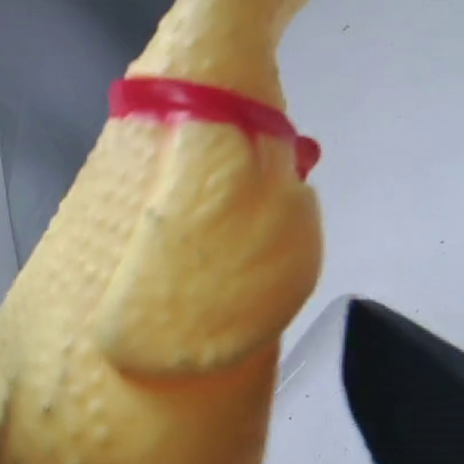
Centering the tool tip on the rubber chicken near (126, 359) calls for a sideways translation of 0.006 meters to the left.
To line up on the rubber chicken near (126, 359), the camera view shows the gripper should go up.
